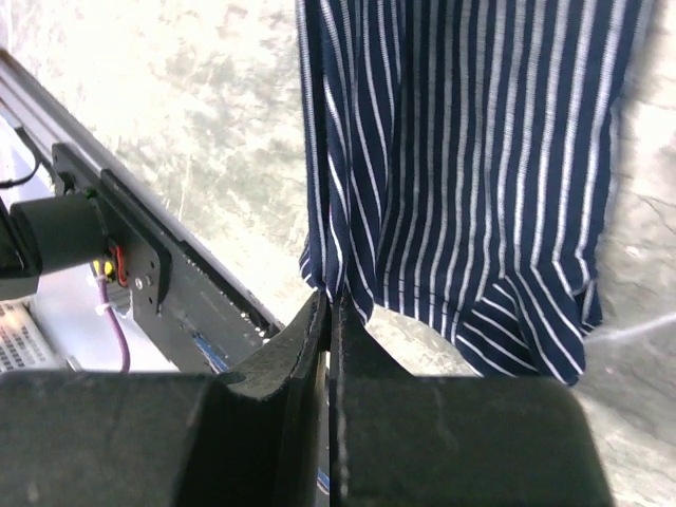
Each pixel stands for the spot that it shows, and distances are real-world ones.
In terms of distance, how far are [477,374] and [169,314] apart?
27.5cm

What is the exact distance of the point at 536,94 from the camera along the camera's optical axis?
0.430 feet

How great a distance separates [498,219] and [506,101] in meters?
0.040

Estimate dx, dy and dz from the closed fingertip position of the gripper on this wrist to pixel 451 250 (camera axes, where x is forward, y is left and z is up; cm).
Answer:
(1.7, -4.7, 1.9)

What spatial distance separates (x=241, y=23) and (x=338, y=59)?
0.114 metres

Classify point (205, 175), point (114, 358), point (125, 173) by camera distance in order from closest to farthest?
point (205, 175), point (125, 173), point (114, 358)

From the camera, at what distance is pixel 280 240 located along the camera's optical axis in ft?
0.784

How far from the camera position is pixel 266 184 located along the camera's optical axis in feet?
0.763

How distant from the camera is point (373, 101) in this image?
0.143 metres

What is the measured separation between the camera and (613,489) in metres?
0.155

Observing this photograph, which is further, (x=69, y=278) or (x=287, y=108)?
(x=69, y=278)

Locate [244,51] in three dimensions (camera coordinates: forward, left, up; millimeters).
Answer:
(214, 53, 104)

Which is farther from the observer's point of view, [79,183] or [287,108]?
[79,183]

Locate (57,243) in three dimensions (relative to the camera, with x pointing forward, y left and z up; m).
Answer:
(0.331, 0.232, 0.006)

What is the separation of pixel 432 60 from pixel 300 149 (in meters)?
0.081

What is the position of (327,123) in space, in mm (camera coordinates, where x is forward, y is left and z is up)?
(130, 6, 40)

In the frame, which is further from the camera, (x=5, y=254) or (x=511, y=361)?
(x=5, y=254)

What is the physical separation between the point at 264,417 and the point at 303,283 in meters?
0.191

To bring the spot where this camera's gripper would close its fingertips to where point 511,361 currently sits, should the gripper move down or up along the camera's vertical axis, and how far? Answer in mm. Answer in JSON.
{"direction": "down", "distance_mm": 22}

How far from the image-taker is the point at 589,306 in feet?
0.450

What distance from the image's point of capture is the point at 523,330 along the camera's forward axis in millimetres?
147

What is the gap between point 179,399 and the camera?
0.108 feet

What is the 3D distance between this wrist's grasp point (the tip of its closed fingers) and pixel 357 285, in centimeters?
1.1

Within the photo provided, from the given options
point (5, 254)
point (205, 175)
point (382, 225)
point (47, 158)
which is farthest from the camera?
point (47, 158)

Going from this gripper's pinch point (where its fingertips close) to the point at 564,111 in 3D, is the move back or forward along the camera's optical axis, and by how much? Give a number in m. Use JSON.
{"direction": "back", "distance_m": 0.022}

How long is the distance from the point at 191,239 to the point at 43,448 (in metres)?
0.293

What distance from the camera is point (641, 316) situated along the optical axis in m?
0.133
